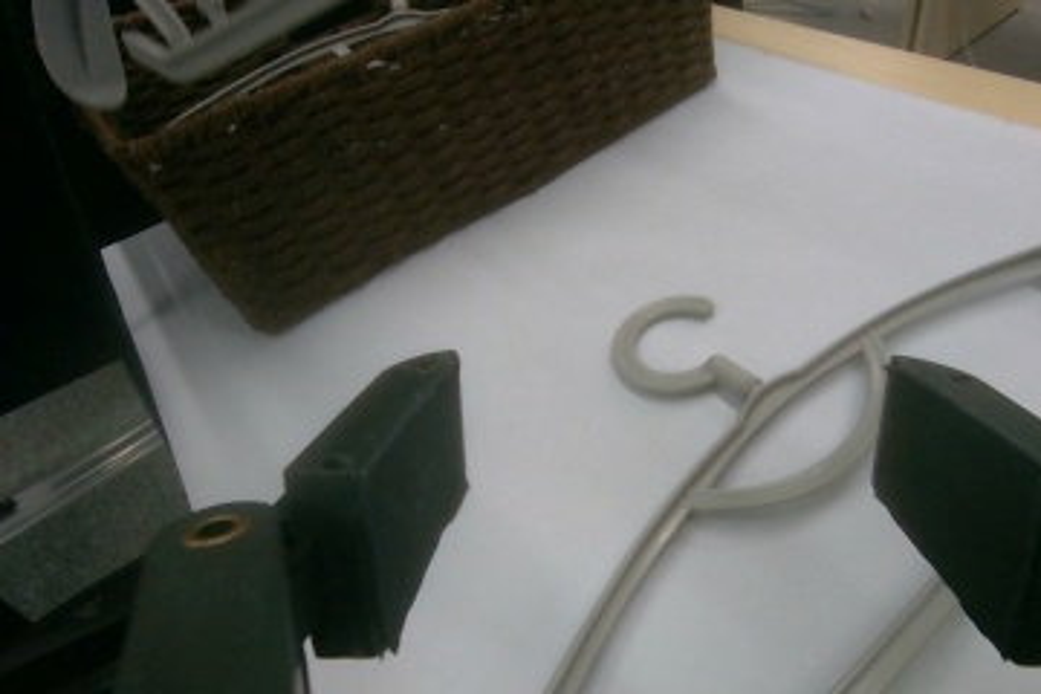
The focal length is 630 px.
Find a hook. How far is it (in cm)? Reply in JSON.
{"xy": [721, 377], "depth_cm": 28.2}
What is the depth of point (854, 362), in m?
0.283
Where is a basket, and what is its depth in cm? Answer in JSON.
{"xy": [316, 177], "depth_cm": 33.6}
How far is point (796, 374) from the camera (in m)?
0.276
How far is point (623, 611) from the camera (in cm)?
22.8
